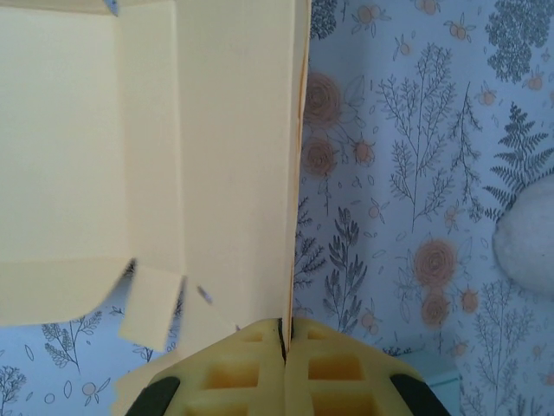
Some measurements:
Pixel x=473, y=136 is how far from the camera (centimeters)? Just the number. 29.5
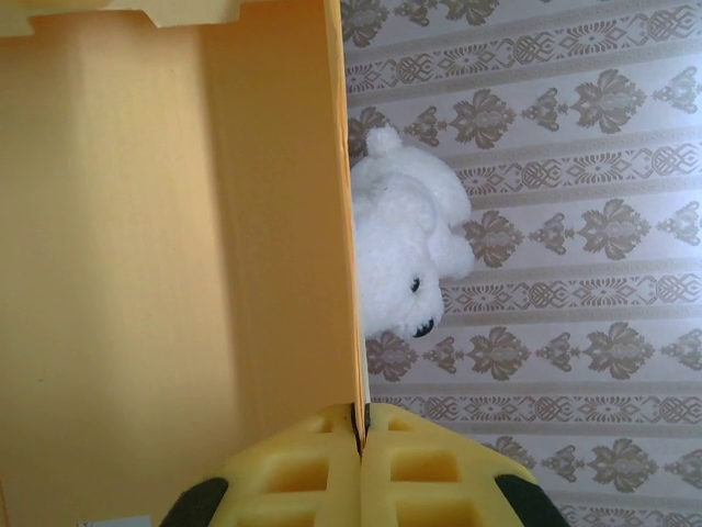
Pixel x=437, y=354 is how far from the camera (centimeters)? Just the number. 54.5
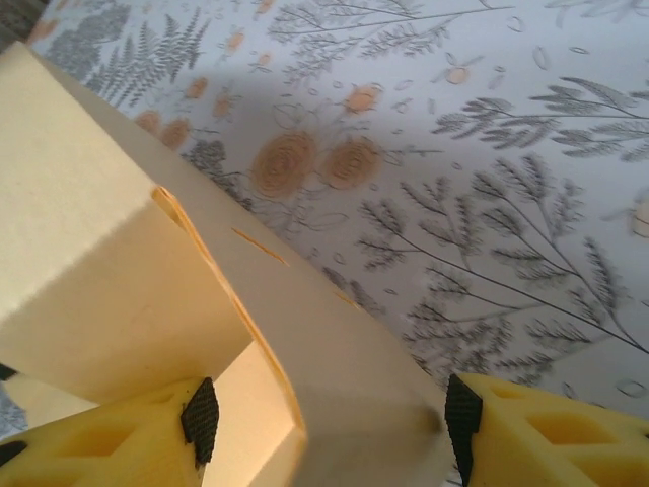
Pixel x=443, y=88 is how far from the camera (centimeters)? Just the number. 18.6
